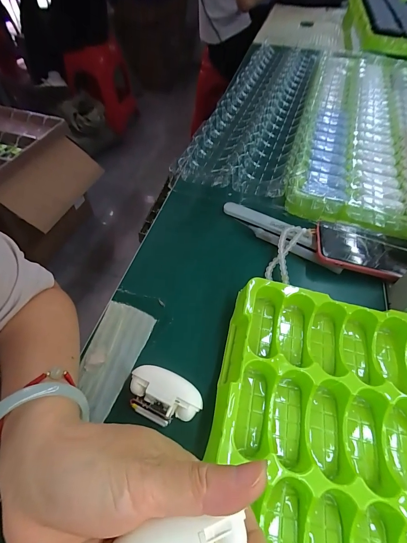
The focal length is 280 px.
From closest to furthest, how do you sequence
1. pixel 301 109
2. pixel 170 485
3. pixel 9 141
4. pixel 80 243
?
pixel 170 485 < pixel 301 109 < pixel 9 141 < pixel 80 243

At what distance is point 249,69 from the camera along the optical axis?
0.61 meters

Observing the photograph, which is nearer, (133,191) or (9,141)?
(9,141)

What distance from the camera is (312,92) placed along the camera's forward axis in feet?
1.86

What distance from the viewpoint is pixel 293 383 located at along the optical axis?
0.25m

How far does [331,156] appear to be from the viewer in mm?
433

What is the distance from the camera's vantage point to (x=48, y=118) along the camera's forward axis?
1.15 meters

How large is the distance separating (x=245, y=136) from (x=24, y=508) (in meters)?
0.46

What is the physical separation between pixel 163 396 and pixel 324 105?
0.59m

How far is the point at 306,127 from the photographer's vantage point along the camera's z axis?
47.8cm

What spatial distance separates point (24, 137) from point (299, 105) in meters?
1.01

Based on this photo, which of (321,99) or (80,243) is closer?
(321,99)

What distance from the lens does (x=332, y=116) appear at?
1.738ft

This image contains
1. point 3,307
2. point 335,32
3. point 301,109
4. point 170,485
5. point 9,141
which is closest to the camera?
point 170,485

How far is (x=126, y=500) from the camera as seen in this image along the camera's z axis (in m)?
0.12

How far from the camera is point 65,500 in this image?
0.12 m

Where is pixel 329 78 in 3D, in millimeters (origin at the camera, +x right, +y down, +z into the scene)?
(283, -435, 631)

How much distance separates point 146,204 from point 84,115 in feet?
2.03

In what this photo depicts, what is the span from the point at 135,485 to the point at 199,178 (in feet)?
1.17

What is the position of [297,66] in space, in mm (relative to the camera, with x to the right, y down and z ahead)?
(214, -468, 640)

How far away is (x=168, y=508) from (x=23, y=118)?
4.924 feet

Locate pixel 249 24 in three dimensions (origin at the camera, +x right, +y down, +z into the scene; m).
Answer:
(0.244, -1.321, 1.497)
